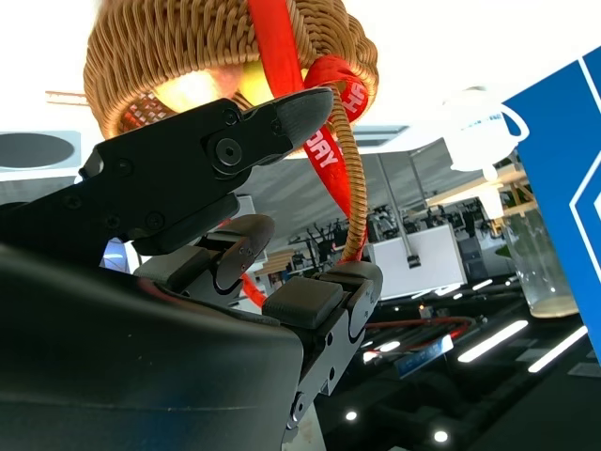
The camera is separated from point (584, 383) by 329.6 centimetres.
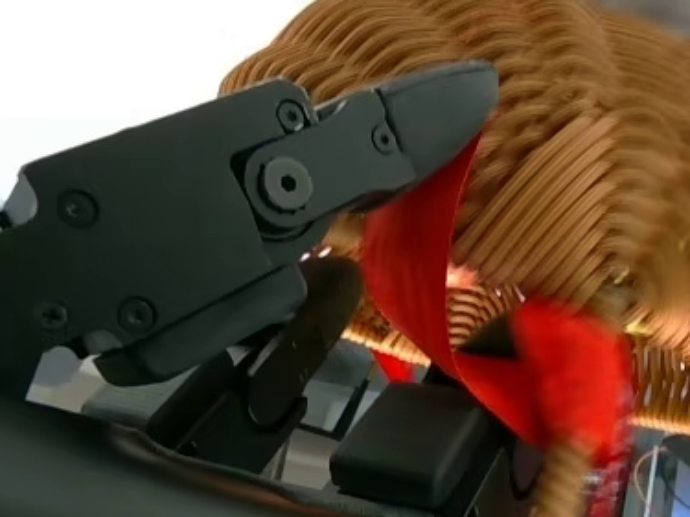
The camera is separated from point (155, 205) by 8.6 centimetres.
